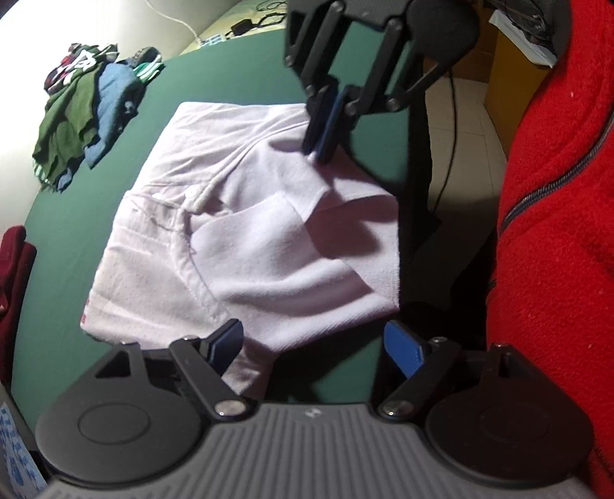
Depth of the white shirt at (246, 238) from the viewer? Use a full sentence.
Looking through the camera, the white shirt at (246, 238) is about 194 mm away.
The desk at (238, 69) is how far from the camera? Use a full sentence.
The estimated depth of the desk at (238, 69) from the camera is 357 mm.
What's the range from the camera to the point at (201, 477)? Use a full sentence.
The distance between the lens and the point at (201, 477) is 37 mm.
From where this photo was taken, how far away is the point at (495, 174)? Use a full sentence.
Looking through the camera, the point at (495, 174) is about 1059 mm away.
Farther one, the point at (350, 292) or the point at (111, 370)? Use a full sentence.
Between the point at (350, 292) and the point at (111, 370), the one lying at greater depth is the point at (350, 292).
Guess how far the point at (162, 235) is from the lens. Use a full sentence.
The point at (162, 235) appears at a camera distance of 199 mm.
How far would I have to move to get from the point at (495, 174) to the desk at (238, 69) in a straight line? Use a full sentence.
distance from the point at (495, 174) to the desk at (238, 69) is roughly 1154 mm
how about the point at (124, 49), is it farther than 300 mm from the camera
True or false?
True
